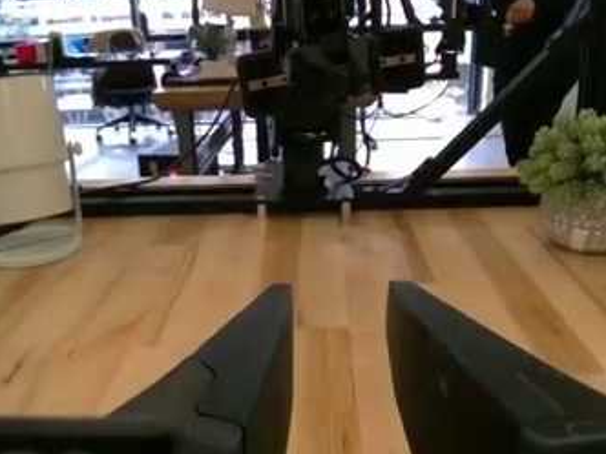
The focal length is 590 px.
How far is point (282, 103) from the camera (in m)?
0.595
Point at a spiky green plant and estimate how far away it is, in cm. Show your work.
Pixel: (601, 161)
Edge pixels: (596, 206), (605, 115)
Size in pixels = sqrt((605 - 596)**2 + (206 - 115)**2) = 91 px
Physical size ~ 9.2 cm
Depth = focal length * physical size / size in pixels = 590 * 9.2 / 91 = 59.6 cm
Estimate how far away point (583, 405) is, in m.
0.063
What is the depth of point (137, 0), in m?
4.193
